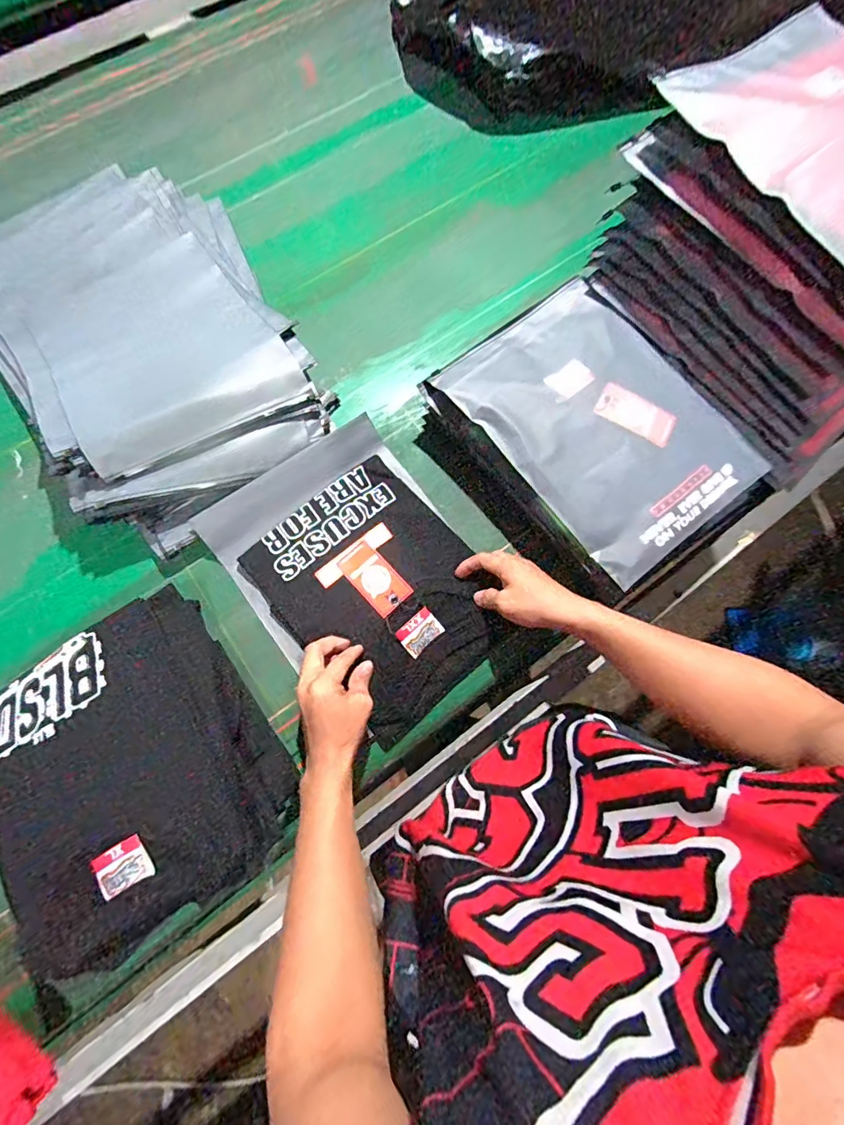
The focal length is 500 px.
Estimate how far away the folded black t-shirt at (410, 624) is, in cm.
60.6
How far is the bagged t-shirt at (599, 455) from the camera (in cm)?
58.8
